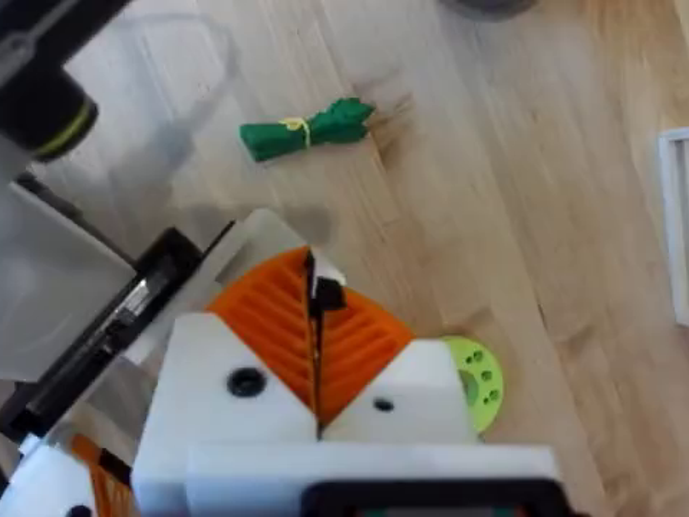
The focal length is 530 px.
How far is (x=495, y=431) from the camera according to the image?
0.483 metres

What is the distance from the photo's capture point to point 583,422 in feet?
1.668

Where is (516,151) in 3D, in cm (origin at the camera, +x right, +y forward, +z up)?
(14.8, 46.7, 9.3)

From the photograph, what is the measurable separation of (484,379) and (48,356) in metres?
0.361

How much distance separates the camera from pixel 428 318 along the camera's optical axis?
456 mm

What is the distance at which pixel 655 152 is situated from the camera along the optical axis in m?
0.508

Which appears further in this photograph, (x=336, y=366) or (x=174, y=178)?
(x=174, y=178)

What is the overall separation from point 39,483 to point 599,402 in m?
0.474

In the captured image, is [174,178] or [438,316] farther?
[438,316]

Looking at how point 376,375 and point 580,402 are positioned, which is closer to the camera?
point 376,375

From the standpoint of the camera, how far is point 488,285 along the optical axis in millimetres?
469

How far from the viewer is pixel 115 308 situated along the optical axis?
0.661 ft

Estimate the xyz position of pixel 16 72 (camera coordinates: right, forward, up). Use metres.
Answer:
(-0.065, 0.099, 0.037)

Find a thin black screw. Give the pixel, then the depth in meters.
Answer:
(323, 292), 0.177 meters

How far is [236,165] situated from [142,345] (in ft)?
0.729

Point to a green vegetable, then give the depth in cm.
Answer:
(305,131), 39.0 cm

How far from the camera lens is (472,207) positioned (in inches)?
18.10

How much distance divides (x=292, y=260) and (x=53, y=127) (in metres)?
0.087

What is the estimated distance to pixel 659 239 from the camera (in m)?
0.516
